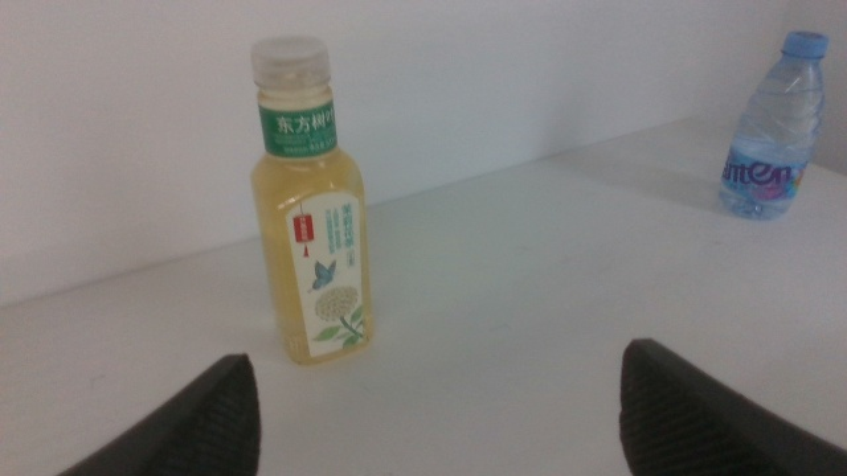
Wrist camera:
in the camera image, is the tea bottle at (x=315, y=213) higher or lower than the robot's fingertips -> higher
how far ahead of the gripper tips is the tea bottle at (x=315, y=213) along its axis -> 0.222 m
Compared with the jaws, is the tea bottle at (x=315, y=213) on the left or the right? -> left
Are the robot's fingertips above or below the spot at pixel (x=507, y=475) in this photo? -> above
